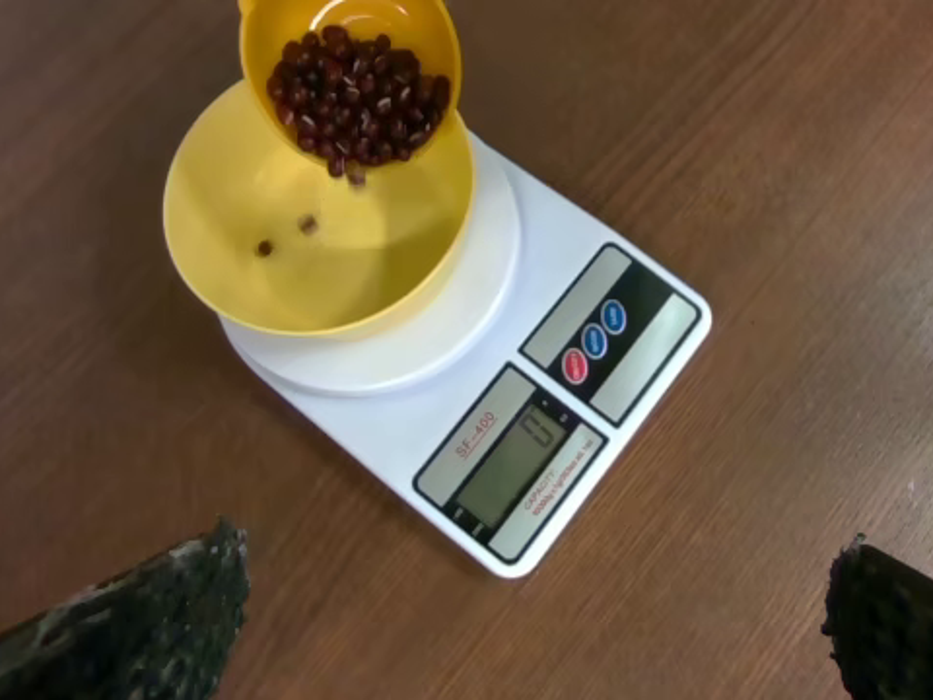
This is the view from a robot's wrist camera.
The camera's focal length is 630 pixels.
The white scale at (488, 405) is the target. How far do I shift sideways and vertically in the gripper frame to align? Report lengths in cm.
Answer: left 3 cm, down 7 cm
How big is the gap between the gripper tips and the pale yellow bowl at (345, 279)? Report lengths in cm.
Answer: roughly 21 cm
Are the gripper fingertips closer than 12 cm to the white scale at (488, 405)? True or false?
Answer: false
